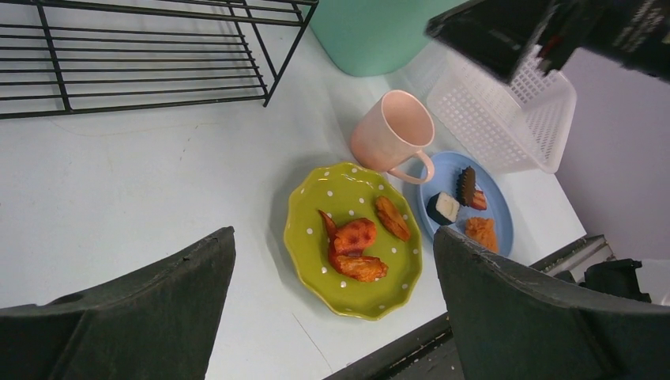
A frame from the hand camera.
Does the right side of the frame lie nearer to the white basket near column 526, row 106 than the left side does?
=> Yes.
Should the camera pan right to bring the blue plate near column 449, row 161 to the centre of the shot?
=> Yes.
